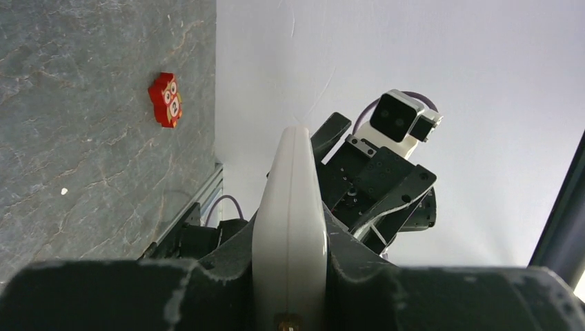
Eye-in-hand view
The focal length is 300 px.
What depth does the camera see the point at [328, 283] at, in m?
Roughly 0.069 meters.
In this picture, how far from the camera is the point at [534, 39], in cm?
About 68.0 centimeters.
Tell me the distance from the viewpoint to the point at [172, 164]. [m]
I'd say 0.497 meters.
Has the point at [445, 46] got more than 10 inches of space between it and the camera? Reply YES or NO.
YES
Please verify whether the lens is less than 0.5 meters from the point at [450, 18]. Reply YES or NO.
NO
